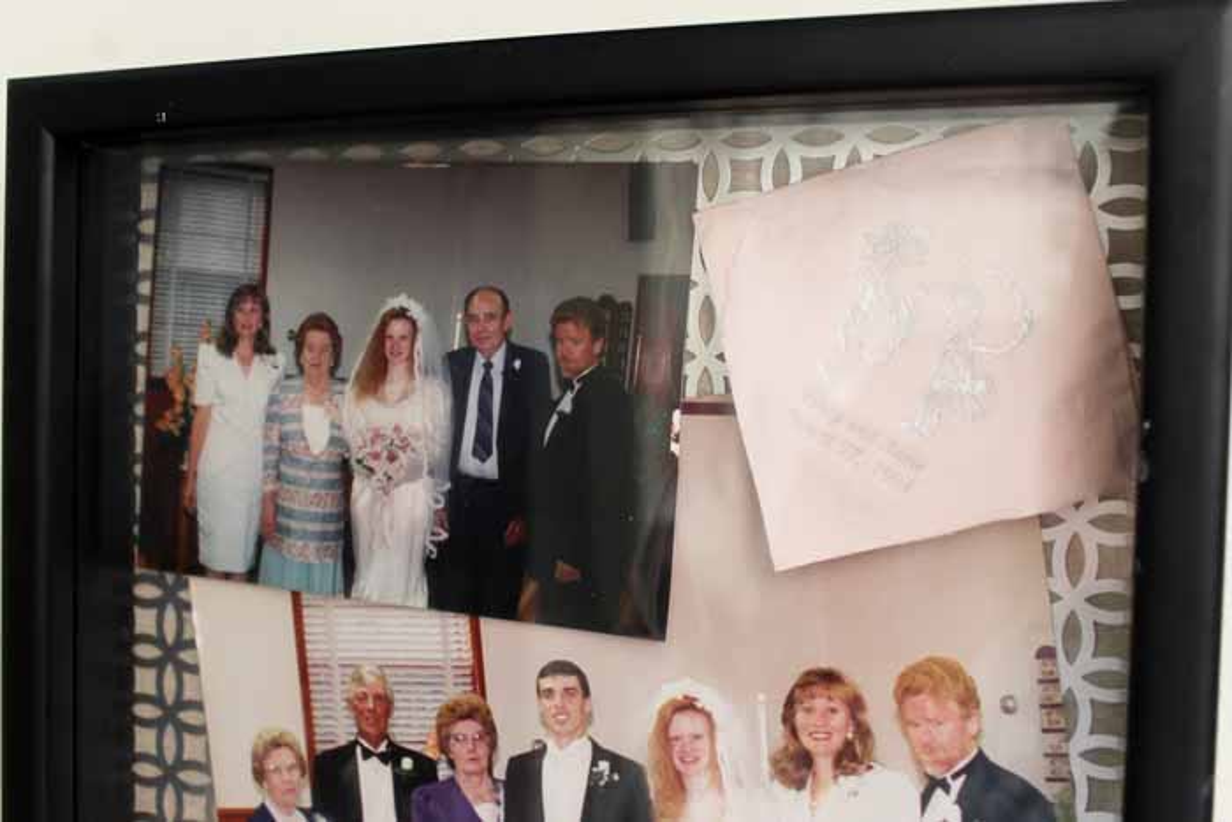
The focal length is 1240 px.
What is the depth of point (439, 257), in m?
0.444
